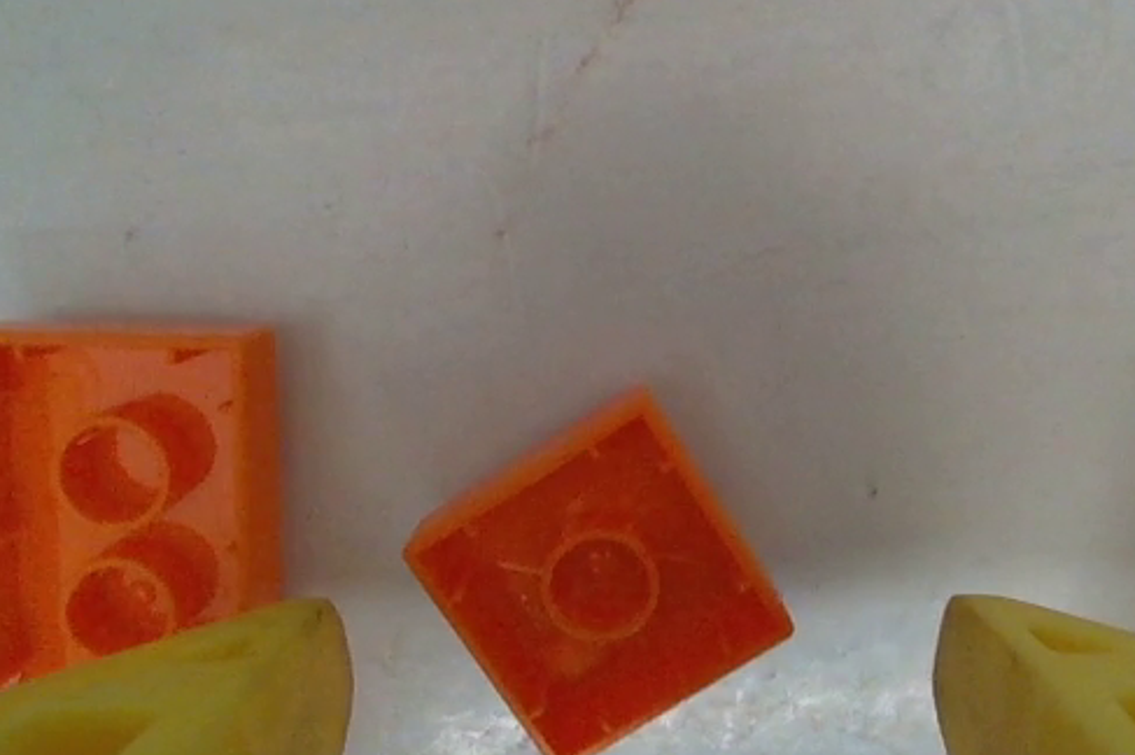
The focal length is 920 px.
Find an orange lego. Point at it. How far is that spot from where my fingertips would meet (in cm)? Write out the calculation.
Where the fingertips would meet: at (641, 644), depth: about 9.4 cm
Orange lego: at (595, 579), depth: about 10.5 cm
Ahead = object depth - fingertip depth = 10.5 - 9.4 = 1.1 cm
Right of the fingertips: about -0.5 cm
Down from the fingertips: about -0.3 cm
Distance = sqrt(ahead^2 + right^2 + down^2) = sqrt(1.1^2 + (-0.5)^2 + (-0.3)^2) = 1.2 cm
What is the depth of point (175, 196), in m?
0.108
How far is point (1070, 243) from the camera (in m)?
0.110
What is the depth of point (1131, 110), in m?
0.108
